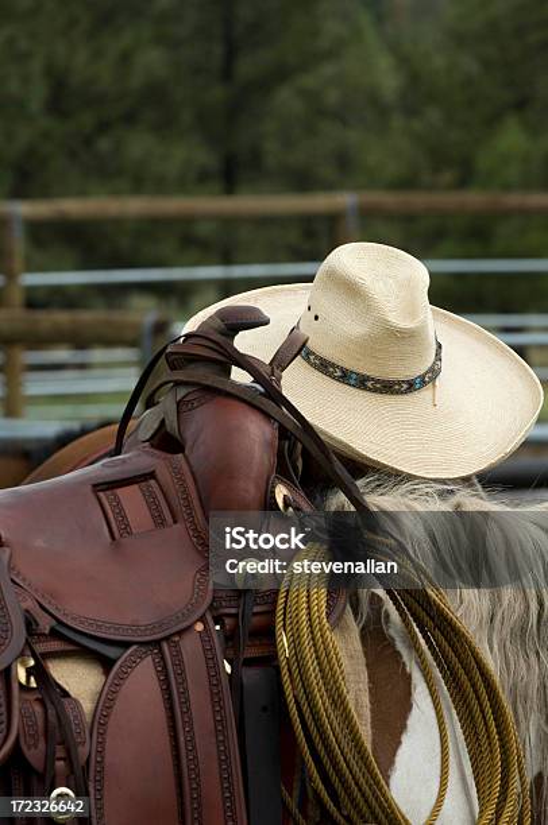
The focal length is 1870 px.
Question: Between the coiled lariat rope and the straw cowboy hat, what's closest to the camera?
Answer: the coiled lariat rope

Question: Would you say the beaded hat band is behind point (x=169, y=605), depth-wise, from the camera's view? True or false?
Answer: true

Question: In this image, is the hat crown over 4.4 m away from the camera? True or false?
Answer: false

